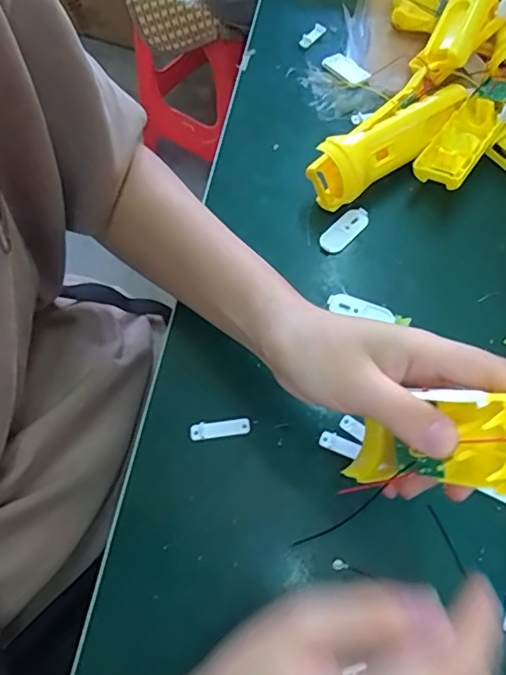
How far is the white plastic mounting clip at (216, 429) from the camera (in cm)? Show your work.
Endpoints: (189, 432), (250, 426)
Real size ≈ 4.0 cm
Size in the image = √((250 - 189)² + (432 - 426)²) = 61 px
Focal length ≈ 540 px
Distance = focal length · real size / size in the image = 540 · 4.0 / 61 = 35.4 cm
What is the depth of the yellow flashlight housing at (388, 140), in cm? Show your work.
Endpoints: (313, 189), (463, 86)
Real size ≈ 15.2 cm
Size in the image = √((463 - 313)² + (189 - 86)²) = 182 px
Distance = focal length · real size / size in the image = 540 · 15.2 / 182 = 45.1 cm
